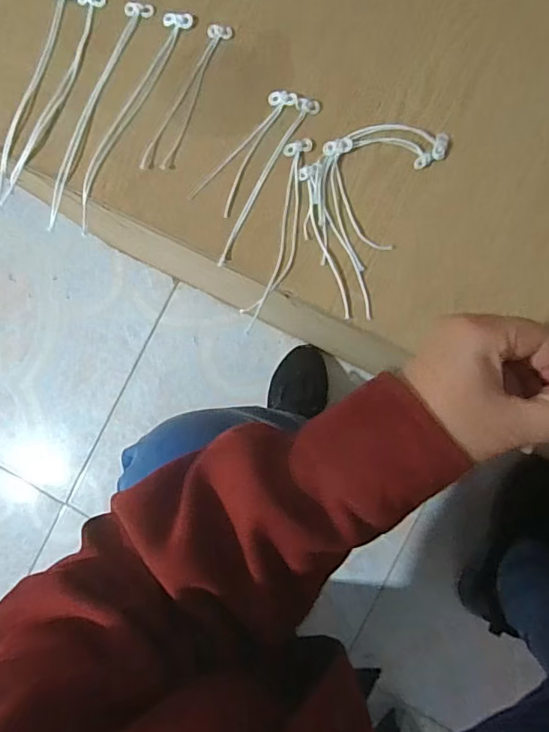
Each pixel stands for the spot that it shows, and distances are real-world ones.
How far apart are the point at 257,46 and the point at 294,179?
0.116 meters

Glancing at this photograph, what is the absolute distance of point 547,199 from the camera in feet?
1.219

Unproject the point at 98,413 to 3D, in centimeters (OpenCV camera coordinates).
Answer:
(-29.1, 7.9, 83.7)

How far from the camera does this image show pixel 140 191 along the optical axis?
0.417m

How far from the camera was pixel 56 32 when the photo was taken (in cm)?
43.7

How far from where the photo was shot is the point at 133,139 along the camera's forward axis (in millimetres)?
422

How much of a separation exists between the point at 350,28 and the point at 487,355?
306mm

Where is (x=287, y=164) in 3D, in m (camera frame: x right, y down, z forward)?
(0.010, -0.159, 0.400)

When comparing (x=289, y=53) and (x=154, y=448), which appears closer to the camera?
(x=154, y=448)

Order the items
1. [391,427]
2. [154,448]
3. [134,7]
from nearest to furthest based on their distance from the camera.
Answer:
[391,427] < [154,448] < [134,7]

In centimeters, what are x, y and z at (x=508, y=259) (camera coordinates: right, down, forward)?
(17.2, -7.9, 37.3)

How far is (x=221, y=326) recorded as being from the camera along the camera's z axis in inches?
31.99

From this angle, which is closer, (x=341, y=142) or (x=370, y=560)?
(x=341, y=142)

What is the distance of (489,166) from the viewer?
38.0 centimetres

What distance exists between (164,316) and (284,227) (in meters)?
0.465

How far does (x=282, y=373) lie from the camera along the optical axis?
0.769m

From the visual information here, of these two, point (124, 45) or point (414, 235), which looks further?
point (124, 45)

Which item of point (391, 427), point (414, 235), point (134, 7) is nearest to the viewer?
point (391, 427)

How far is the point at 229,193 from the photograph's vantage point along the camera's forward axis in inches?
16.01

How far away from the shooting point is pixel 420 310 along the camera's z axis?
14.99 inches

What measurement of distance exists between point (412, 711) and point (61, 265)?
0.879 metres

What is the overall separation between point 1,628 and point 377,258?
1.081 feet

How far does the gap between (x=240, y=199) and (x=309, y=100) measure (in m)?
0.093
